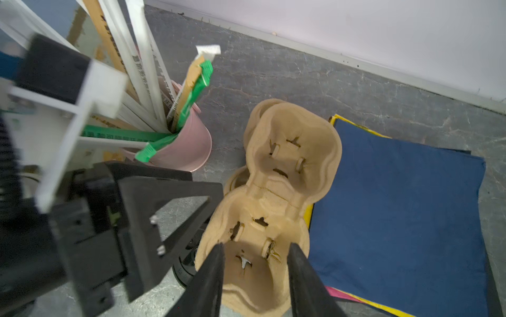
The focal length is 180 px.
When passing the cardboard cup carrier @ (290, 164) over to the pink cup @ (186, 148), does the object travel rightward in the photo?
[A] no
[B] yes
[A] no
With only rightward moves allowed in the camera's view, which of the pink cup @ (186, 148) or the cardboard cup carrier @ (290, 164) should be moved to close the gap between them?
[A] the pink cup
[B] the cardboard cup carrier
[A] the pink cup
